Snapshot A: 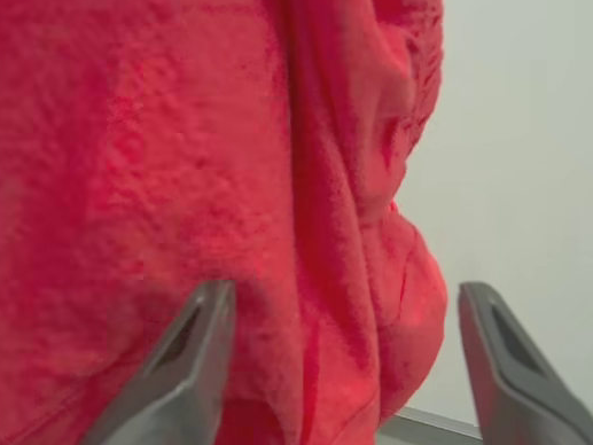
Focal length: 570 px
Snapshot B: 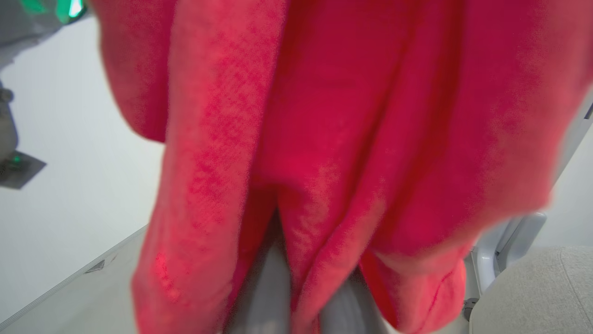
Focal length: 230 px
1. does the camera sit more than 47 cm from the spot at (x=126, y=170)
yes
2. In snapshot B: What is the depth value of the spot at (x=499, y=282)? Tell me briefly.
Roughly 37.7 cm.
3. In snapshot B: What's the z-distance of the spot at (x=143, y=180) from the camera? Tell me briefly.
About 66.5 cm.
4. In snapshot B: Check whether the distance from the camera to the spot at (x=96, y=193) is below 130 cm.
yes
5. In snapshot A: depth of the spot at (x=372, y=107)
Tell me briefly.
About 12.2 cm.
